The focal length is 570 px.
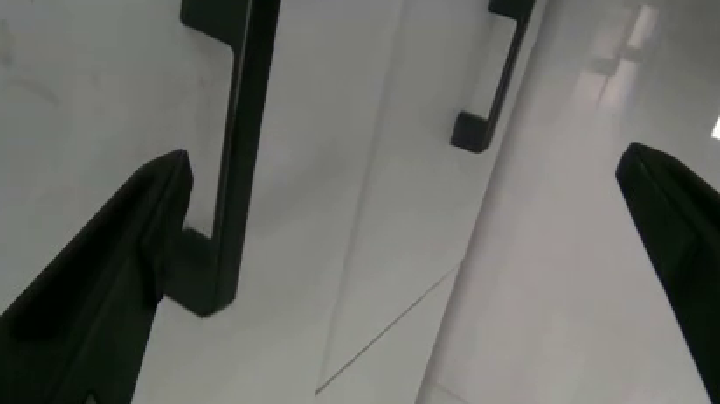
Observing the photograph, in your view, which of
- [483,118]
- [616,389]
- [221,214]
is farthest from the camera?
[616,389]

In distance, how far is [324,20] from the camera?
203mm

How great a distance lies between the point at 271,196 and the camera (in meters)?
0.223

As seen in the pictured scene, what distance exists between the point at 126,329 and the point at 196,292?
8.4 centimetres

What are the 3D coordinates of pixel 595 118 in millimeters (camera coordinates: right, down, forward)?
(187, -66, 451)

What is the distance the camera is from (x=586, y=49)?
17.22 inches

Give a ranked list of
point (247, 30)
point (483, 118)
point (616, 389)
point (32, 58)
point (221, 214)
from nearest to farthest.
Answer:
point (32, 58) < point (247, 30) < point (221, 214) < point (483, 118) < point (616, 389)

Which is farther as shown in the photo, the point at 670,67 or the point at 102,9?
the point at 670,67

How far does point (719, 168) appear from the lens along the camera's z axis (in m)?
0.425

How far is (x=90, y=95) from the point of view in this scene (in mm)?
136

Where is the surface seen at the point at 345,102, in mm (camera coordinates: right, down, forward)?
(-6, -41, 238)

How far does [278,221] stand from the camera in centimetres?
23.3

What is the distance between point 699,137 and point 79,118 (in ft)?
1.418

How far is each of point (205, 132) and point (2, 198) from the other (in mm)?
60

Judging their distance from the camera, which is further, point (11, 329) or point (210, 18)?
point (210, 18)

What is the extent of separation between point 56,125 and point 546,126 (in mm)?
406

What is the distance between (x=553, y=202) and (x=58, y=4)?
43.0 centimetres

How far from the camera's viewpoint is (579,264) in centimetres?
49.1

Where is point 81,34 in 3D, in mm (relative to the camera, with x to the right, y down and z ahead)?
(-62, -37, 128)

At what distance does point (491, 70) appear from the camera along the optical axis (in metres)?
0.368

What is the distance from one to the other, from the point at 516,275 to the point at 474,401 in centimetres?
14.8

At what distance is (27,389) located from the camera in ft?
0.230
